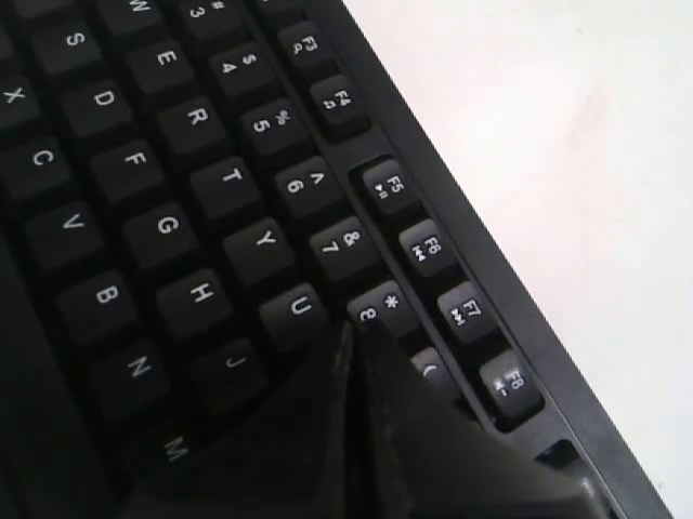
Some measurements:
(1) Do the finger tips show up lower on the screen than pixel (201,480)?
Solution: no
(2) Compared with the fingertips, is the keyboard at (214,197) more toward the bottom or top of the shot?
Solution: top
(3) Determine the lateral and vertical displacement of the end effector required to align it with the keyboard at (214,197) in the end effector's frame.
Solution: 3.4 centimeters to the left, then 3.6 centimeters up
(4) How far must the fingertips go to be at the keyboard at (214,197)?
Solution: 5.7 centimeters
